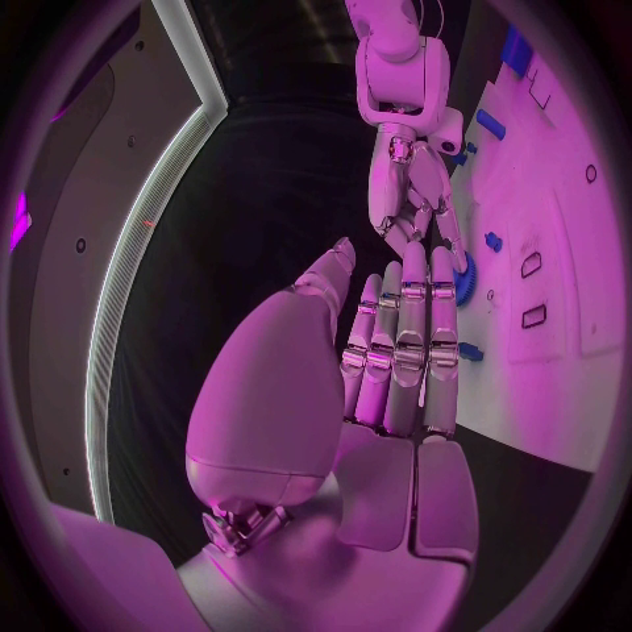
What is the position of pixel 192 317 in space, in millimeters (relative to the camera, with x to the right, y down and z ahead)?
(-569, 6, 693)

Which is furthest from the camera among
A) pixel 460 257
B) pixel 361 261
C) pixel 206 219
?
pixel 206 219

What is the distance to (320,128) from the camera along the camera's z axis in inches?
30.44

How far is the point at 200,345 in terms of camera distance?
66.6 centimetres

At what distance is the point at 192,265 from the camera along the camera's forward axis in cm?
74.3

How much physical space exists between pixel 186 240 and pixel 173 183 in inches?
21.41

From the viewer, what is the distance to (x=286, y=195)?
2.374ft

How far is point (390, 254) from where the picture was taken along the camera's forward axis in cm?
61.5

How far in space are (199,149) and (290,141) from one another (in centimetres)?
83.8

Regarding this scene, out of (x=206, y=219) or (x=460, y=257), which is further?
(x=206, y=219)

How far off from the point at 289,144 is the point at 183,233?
27.71 inches

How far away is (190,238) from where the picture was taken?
0.780m

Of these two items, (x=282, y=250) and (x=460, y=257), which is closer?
(x=460, y=257)

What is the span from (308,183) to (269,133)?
0.484 metres

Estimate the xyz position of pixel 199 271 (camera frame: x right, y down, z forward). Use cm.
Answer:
(-56.5, -16.9, 72.9)

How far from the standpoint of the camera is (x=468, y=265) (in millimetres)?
178

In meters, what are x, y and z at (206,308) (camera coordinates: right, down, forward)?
(-0.491, -0.027, 0.690)

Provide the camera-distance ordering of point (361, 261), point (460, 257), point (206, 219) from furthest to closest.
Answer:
1. point (206, 219)
2. point (361, 261)
3. point (460, 257)

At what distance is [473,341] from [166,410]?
1082 millimetres

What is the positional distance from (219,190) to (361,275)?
85.1 centimetres

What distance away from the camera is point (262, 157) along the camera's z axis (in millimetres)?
797

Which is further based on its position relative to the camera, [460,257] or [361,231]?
[361,231]

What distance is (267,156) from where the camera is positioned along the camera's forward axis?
79.2 centimetres
